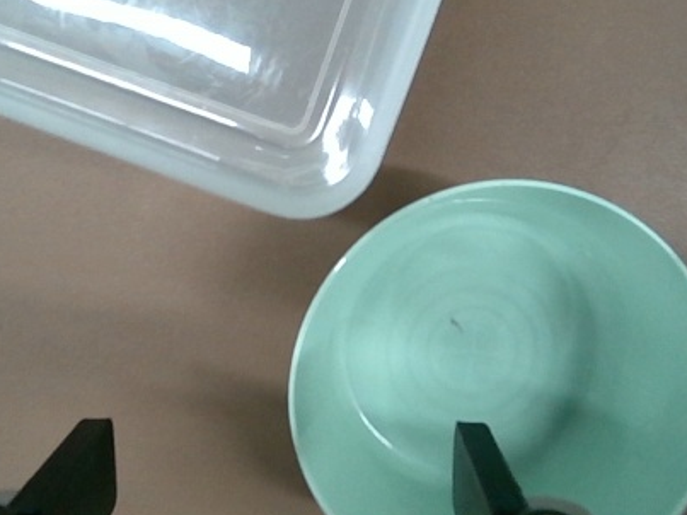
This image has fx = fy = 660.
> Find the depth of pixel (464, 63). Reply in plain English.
From the lens, pixel (464, 63) is about 21.3 centimeters away.
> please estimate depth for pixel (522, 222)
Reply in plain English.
The scene depth at pixel (522, 222) is 21.5 centimeters.
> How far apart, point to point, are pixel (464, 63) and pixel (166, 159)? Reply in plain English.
The actual distance between pixel (464, 63) and pixel (166, 159) is close to 12.8 centimeters.
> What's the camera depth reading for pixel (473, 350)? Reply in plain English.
The scene depth at pixel (473, 350) is 22.9 centimeters.
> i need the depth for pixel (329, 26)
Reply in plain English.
The picture puts pixel (329, 26) at a depth of 20.7 centimeters.
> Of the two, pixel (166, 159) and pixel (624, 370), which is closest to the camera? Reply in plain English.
Between pixel (166, 159) and pixel (624, 370), the one more in the foreground is pixel (166, 159).
